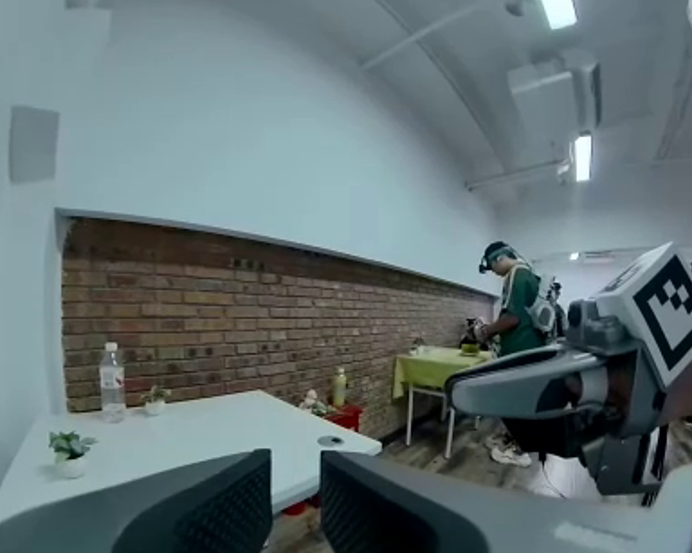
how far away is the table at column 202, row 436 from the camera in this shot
~534 mm
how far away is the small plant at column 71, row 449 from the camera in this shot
~260 mm
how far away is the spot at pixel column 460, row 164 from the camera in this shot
~3584 mm
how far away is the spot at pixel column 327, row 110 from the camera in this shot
~1627 mm
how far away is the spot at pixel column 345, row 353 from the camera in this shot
~1664 mm
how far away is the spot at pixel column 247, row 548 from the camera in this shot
~64 mm
